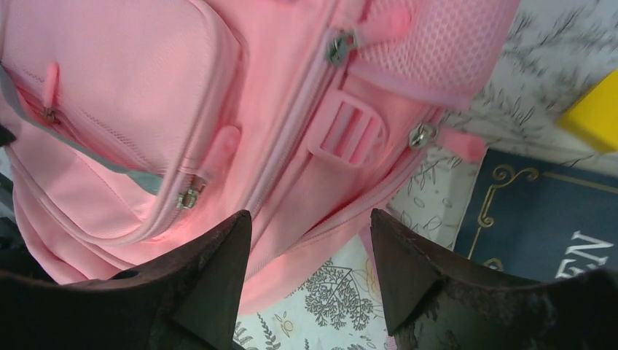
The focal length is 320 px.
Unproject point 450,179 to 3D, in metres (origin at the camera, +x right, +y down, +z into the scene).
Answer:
(0.079, 0.001, 0.180)

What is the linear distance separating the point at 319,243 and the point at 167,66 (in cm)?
12.4

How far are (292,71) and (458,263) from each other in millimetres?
107

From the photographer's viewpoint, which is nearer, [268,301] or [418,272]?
[418,272]

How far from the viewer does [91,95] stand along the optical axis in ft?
0.638

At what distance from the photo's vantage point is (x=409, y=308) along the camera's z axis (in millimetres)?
91

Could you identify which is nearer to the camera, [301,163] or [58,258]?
[301,163]

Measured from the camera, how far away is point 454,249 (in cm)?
16.1

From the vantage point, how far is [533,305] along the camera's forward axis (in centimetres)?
4.4

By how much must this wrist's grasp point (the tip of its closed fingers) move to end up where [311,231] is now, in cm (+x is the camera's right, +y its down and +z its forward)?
(0.1, 1.1, 2.4)

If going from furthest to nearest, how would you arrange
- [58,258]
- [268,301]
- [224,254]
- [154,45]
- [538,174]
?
[58,258] → [268,301] → [154,45] → [538,174] → [224,254]

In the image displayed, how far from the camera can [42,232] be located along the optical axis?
0.234 metres

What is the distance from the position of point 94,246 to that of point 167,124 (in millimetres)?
110

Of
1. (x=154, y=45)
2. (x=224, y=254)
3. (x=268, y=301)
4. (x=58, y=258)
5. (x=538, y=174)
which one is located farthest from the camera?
(x=58, y=258)

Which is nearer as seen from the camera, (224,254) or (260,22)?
(224,254)

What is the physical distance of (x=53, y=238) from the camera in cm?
22.9

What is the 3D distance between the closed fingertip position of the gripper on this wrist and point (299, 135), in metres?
0.040

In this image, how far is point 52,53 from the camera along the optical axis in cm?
20.4

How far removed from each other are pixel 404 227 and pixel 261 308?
12.8cm

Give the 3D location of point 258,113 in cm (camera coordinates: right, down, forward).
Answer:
(-2.7, -3.2, 15.6)

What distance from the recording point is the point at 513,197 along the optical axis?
0.475ft

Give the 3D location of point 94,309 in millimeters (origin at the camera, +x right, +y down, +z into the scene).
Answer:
(-33, 20, 47)

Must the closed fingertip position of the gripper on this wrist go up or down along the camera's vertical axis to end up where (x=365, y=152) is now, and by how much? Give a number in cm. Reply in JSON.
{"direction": "up", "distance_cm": 3.2}

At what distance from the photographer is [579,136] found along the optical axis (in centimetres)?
15.0

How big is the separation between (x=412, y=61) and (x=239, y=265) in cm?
11.2

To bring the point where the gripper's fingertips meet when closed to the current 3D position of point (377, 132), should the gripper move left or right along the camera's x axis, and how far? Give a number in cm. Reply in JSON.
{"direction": "right", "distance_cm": 3.3}

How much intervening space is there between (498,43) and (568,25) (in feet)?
0.197
